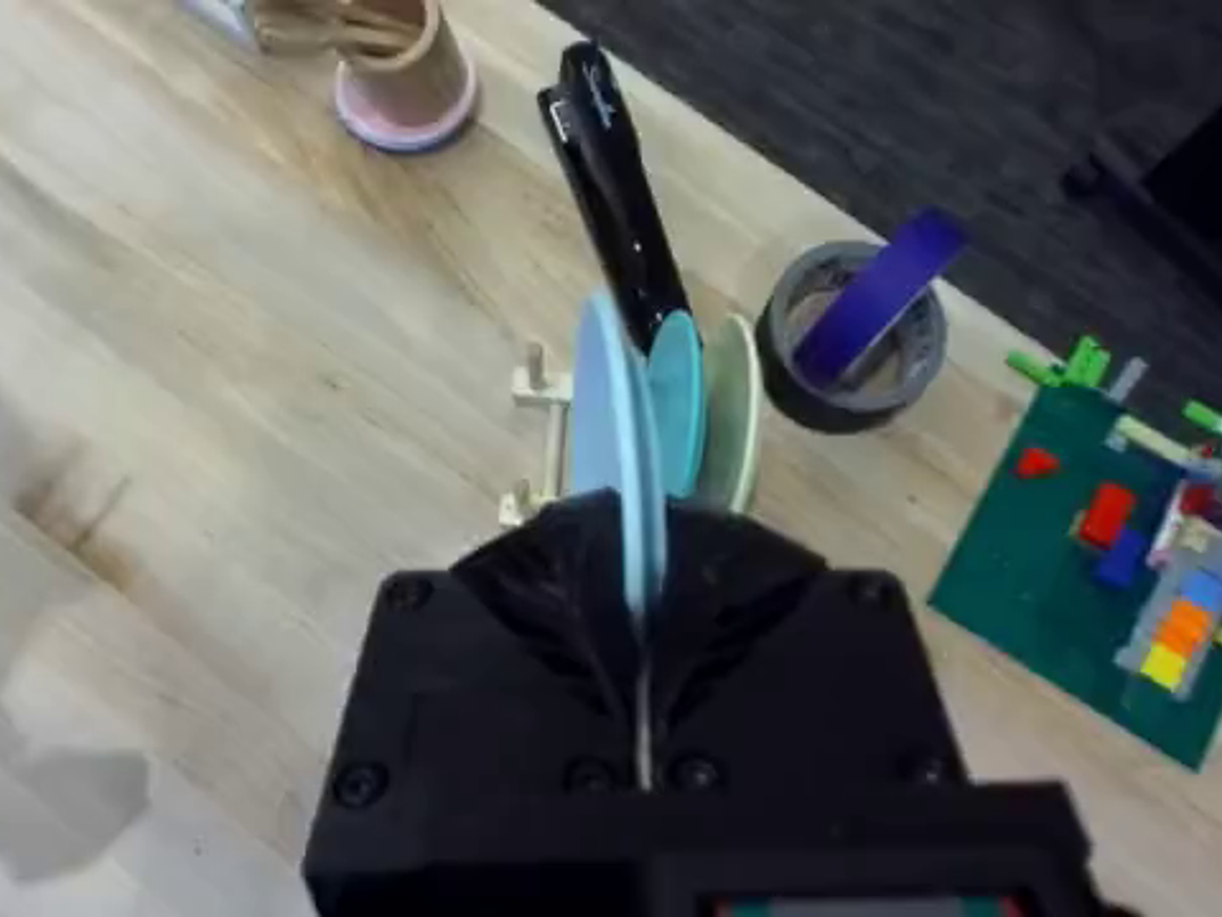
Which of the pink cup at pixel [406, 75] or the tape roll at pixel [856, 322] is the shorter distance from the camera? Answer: The tape roll
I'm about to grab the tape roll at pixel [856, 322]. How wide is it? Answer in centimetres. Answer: 2.7 centimetres
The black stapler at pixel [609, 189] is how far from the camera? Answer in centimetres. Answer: 48.1 centimetres
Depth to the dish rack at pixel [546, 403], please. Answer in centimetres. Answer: 49.4 centimetres
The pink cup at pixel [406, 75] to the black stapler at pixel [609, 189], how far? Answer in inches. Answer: 4.8 inches
